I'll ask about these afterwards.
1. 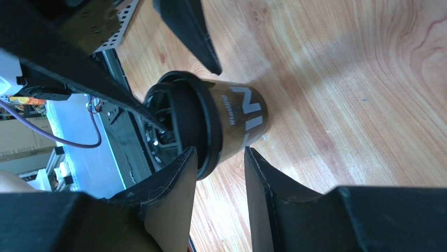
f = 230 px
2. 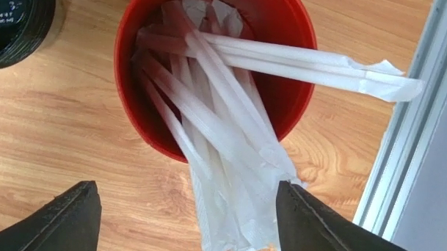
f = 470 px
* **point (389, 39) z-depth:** 40.9 centimetres
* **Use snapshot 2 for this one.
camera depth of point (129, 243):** 40.4 centimetres
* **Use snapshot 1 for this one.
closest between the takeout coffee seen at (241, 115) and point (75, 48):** point (75, 48)
